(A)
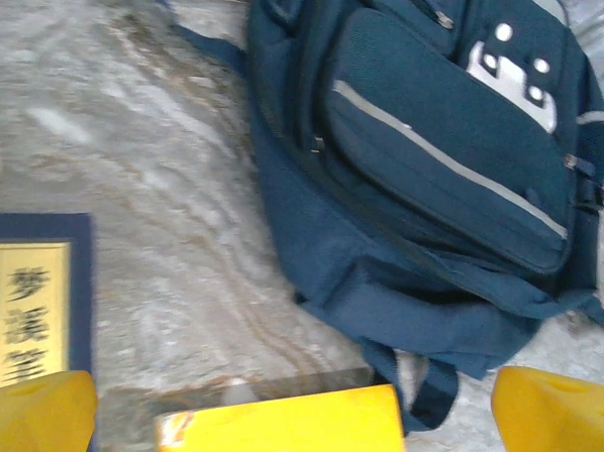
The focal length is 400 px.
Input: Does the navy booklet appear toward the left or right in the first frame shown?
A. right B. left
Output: B. left
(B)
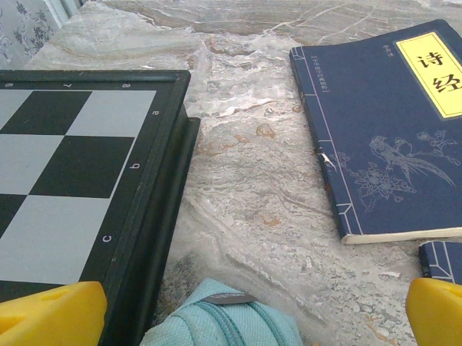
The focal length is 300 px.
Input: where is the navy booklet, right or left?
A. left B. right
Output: B. right
